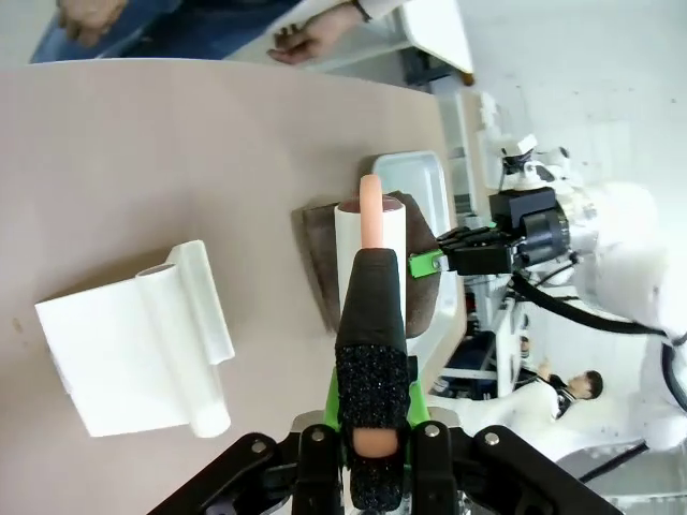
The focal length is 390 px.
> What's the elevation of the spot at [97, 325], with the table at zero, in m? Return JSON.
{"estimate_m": 0.036}
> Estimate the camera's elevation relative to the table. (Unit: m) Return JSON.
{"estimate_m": 0.277}
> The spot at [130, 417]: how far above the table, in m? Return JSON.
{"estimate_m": 0.035}
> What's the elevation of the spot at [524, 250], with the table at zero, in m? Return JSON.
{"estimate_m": 0.228}
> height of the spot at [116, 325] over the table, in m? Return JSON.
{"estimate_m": 0.047}
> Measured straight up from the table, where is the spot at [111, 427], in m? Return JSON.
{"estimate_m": 0.021}
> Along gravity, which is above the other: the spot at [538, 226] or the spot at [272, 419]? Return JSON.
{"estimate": "spot at [538, 226]"}
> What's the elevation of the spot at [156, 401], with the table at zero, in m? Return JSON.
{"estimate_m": 0.054}
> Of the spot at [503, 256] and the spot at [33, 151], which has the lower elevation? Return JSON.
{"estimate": "spot at [33, 151]"}
